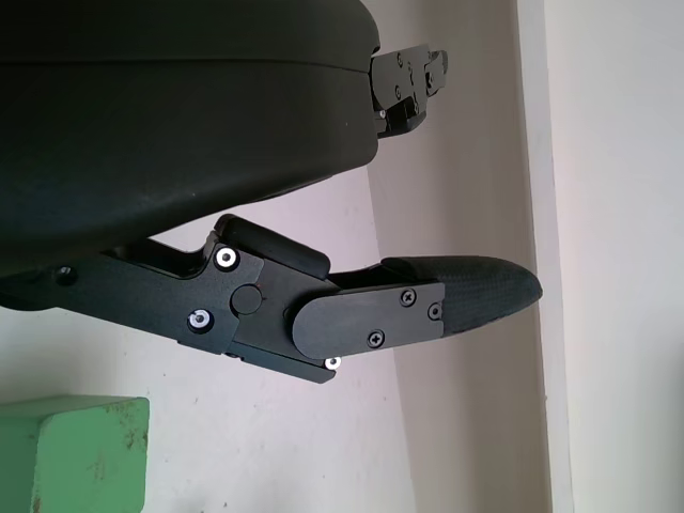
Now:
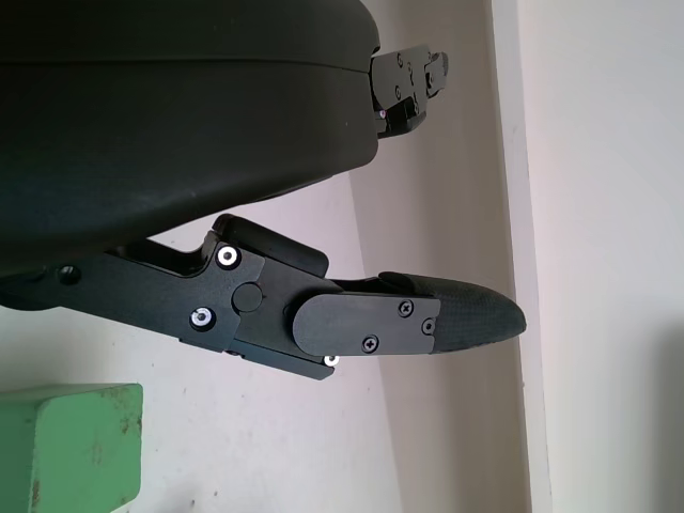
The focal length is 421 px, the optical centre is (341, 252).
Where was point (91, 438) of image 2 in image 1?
[94, 454]
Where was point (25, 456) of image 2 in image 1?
[26, 473]
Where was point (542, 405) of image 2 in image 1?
[565, 420]
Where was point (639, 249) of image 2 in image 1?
[672, 260]
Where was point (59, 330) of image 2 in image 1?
[69, 340]
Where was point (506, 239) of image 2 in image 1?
[529, 248]
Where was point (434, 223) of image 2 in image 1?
[454, 230]
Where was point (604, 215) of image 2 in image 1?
[634, 224]
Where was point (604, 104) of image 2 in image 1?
[636, 108]
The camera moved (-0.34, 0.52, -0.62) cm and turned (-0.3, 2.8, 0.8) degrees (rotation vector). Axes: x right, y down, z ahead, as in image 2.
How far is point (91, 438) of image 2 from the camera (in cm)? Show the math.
Same point in image 1: (94, 454)
Lens distortion: small
Corrected for the turn = (94, 454) rotated by (0.3, -2.8, -0.8) degrees = (69, 461)
Parallax in y = 461 − 438 = 23 px
Pixels from centre = 461 − 252 = 209 px
Depth = (focal length × move down − pixels from centre × move ahead) / parallax = (421 × 0.52 − 209 × (-0.62)) / 23 = (218.92 − (-129.58)) / 23 = 348.5 / 23 = 15.2 cm
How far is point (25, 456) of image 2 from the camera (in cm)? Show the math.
Same point in image 1: (26, 473)
Lens distortion: small
Corrected for the turn = (26, 473) rotated by (0.3, -2.8, -0.8) degrees = (-3, 483)
Parallax in x = -3 − 25 = -28 px
Pixels from centre = -3 − 341 = -344 px
Depth = (focal length × move right − pixels from centre × move ahead) / parallax = (421 × (-0.34) − (-344) × (-0.62)) / (-28) = (-143.14 − 213.28) / (-28) = -356.42 / (-28) = 12.7 cm
